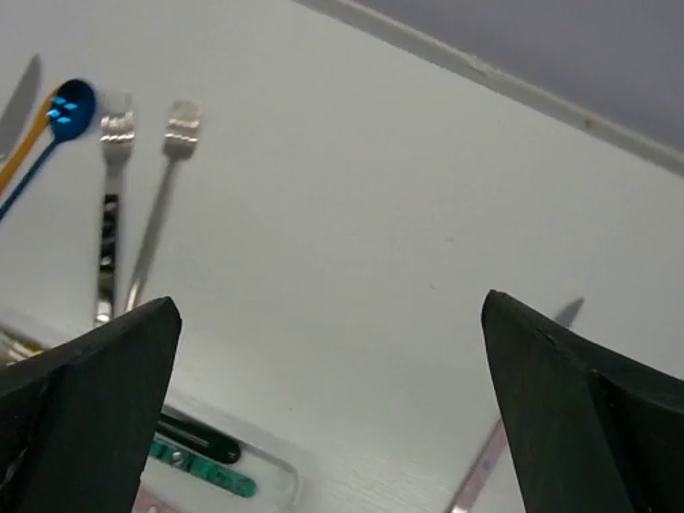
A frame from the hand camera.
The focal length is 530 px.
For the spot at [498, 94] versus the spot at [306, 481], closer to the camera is the spot at [306, 481].
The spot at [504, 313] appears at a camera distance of 130 mm.
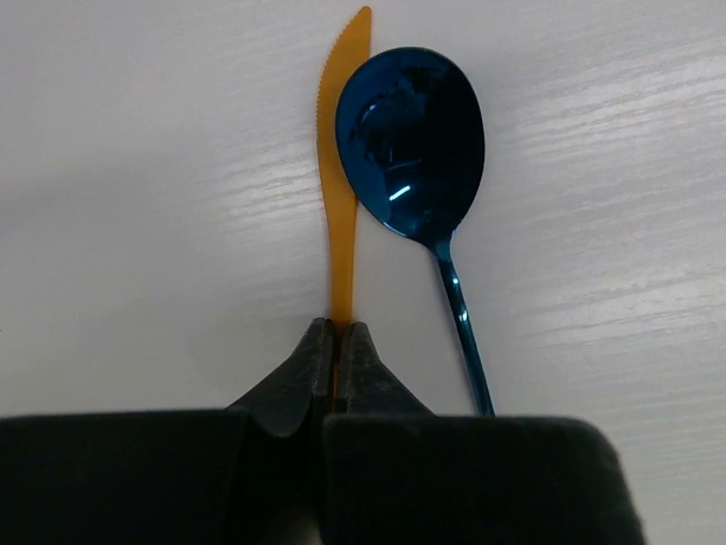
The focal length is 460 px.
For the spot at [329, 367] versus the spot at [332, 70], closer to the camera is the spot at [329, 367].
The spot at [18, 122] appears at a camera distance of 143 mm.
